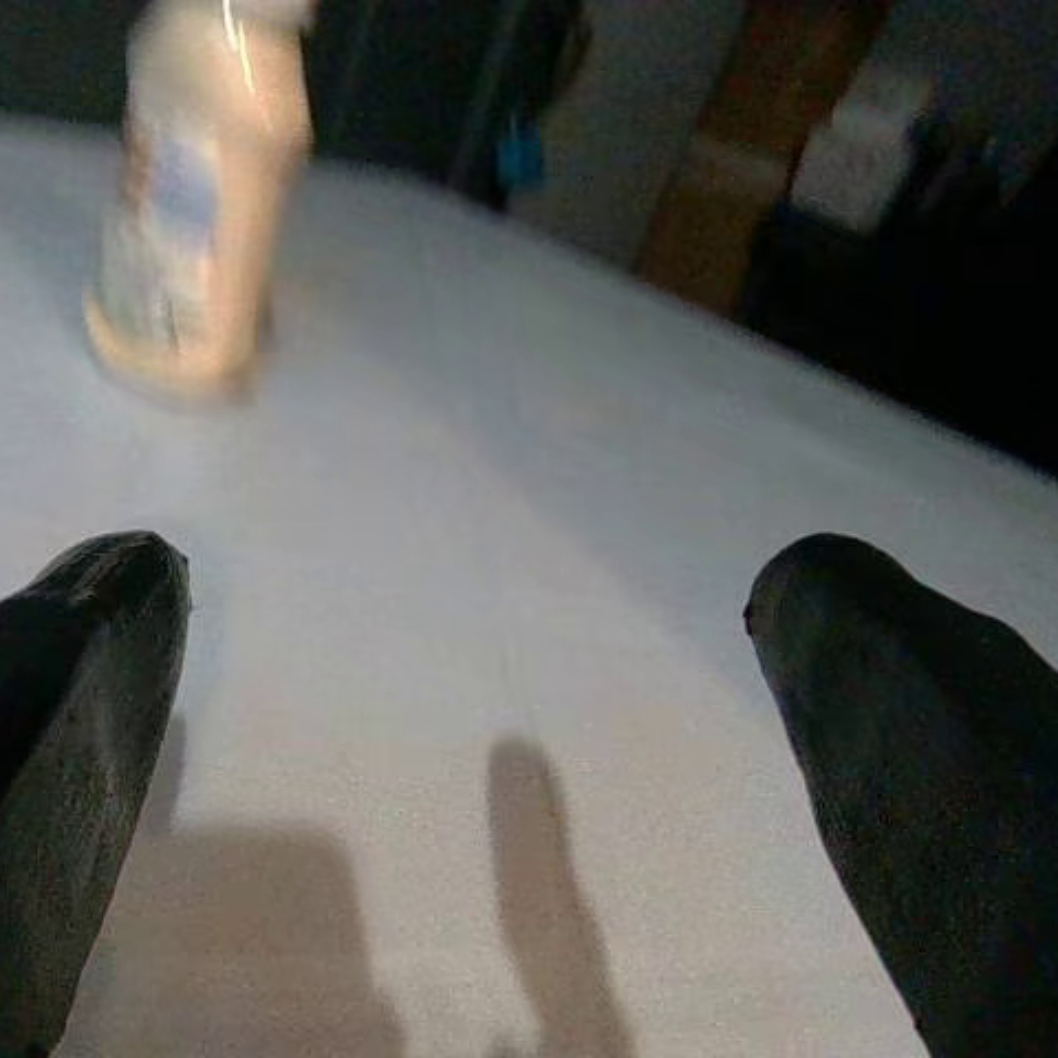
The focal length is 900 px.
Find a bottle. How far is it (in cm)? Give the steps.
Position in the image: (219, 115)
Edges: (124, 176), (282, 203)
Size in pixels = √((282 - 124)² + (203 - 176)²) = 160 px
Actual size ≈ 4.7 cm
Depth = focal length × actual size / size in pixels = 900 × 4.7 / 160 = 26.4 cm
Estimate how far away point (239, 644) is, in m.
0.195
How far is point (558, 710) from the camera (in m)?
0.209
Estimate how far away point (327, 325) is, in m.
0.397
